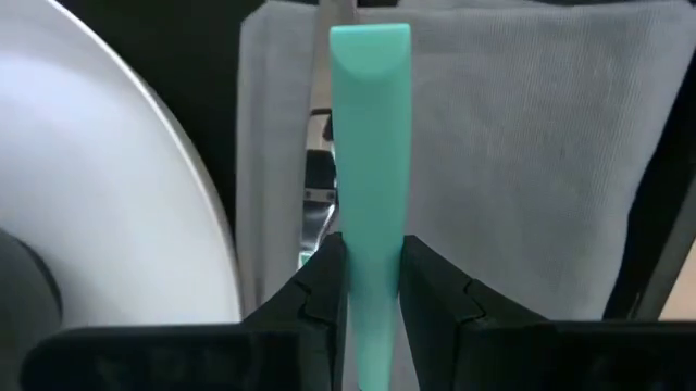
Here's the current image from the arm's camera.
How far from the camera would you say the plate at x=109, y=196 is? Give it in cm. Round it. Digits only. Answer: 16
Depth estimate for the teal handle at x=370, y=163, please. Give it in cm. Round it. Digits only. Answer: 9
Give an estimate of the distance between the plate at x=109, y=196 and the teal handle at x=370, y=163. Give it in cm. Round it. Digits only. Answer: 13
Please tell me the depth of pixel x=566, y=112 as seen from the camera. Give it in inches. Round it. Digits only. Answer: 5
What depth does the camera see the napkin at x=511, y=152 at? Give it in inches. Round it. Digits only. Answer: 5
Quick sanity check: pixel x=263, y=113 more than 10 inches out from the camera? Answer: No
